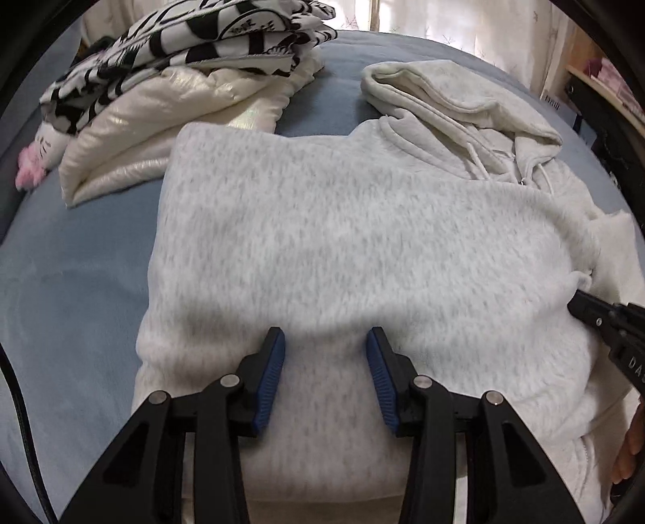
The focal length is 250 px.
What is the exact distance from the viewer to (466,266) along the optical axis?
0.125 meters

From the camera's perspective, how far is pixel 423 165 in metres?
0.170

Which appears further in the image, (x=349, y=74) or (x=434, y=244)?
(x=349, y=74)

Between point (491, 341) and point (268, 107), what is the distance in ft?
0.748

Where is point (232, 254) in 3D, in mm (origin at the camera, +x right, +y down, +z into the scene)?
(-40, -9, 108)

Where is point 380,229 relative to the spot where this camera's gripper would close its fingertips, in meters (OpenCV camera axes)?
(0.032, -0.059, 0.001)

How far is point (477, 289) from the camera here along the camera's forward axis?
0.380 feet

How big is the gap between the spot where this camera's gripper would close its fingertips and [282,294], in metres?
0.035

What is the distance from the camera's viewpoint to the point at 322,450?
8.3cm

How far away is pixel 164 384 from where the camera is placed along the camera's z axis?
0.078 metres

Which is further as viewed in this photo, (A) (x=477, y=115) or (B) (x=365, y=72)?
(A) (x=477, y=115)

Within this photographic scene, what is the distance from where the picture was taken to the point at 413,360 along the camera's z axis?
105mm

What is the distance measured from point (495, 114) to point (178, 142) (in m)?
0.329

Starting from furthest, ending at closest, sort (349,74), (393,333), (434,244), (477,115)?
(349,74), (477,115), (434,244), (393,333)

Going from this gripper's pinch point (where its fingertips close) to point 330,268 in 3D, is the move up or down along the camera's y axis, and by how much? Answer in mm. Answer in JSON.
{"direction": "up", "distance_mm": 37}

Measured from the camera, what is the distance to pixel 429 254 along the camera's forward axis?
0.128m

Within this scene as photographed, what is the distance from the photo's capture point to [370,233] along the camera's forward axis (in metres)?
0.130

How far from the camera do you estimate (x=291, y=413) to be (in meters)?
0.091

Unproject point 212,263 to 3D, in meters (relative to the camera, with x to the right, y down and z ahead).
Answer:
(-0.047, -0.004, 0.101)

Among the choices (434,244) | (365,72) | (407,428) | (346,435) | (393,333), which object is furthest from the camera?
(365,72)

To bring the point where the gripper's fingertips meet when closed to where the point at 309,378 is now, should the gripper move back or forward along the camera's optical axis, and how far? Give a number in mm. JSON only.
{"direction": "back", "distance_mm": 31}

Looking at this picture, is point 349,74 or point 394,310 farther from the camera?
point 349,74

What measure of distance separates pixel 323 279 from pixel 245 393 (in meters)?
0.065

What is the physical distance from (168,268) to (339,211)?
0.091 meters

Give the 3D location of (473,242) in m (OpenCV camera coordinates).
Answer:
(0.094, -0.019, 0.132)

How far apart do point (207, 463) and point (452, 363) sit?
10.6 centimetres

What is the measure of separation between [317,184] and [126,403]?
0.169 meters
